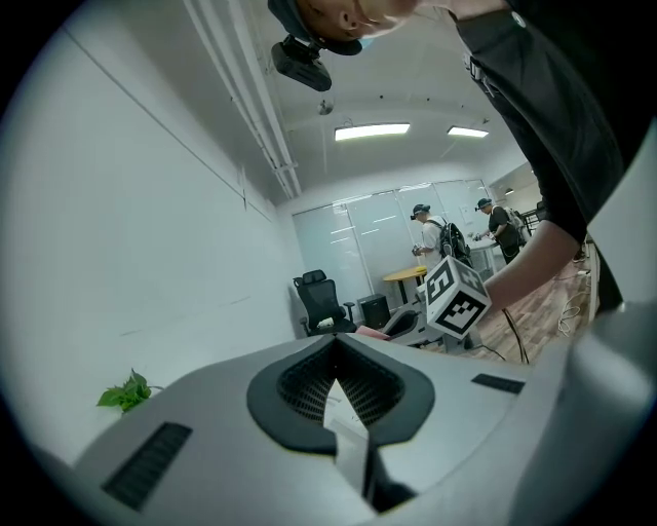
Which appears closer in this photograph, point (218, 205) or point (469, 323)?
point (469, 323)

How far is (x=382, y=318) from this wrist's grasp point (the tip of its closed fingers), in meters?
2.598

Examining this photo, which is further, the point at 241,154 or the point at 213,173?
the point at 241,154

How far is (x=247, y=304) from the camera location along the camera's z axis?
117.6 centimetres

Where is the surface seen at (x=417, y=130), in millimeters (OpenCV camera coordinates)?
(1931, -2891, 2587)

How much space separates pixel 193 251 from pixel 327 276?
2364 millimetres

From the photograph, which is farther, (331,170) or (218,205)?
(331,170)

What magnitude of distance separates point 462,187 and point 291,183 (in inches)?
165.67

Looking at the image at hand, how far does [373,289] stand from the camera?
2.922 metres

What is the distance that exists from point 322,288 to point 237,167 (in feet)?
6.319

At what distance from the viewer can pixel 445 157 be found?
3101mm

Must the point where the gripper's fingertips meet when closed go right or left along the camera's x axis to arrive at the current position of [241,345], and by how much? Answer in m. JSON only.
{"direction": "left", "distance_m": 0.628}

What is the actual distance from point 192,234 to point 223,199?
568mm

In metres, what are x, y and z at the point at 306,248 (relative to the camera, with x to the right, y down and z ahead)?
(-0.475, -0.234, 2.967)

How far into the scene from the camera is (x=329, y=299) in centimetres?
213.5

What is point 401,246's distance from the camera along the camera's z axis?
9.786 ft

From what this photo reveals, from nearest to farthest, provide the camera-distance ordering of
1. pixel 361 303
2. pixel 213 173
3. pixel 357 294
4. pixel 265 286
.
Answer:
1. pixel 213 173
2. pixel 265 286
3. pixel 361 303
4. pixel 357 294

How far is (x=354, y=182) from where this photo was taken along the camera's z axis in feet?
9.961

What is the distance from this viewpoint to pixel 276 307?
1.751 m

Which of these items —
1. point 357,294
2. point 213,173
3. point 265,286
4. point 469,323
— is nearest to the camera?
point 469,323

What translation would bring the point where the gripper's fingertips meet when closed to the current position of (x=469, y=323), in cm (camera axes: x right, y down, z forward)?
(17.4, 3.0, 4.5)

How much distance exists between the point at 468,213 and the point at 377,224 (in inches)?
100.56

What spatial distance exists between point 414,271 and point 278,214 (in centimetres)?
272.7

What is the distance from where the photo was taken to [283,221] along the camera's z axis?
9.730 feet

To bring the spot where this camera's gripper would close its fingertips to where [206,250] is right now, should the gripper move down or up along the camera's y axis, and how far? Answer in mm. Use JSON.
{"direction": "up", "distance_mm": 118}

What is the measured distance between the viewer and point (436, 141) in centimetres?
291.0

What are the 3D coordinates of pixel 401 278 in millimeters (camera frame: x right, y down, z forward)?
(1046, 278, 2151)
